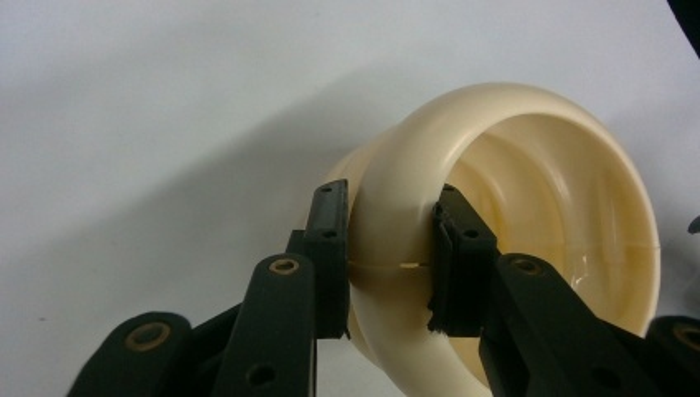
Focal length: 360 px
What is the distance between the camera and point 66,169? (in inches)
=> 6.0 inches
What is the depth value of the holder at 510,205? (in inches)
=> 5.7 inches
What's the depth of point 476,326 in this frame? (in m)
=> 0.070 metres
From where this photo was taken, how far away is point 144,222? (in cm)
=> 16.1 centimetres
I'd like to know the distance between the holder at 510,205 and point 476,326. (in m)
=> 0.086 metres
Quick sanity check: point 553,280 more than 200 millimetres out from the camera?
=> No
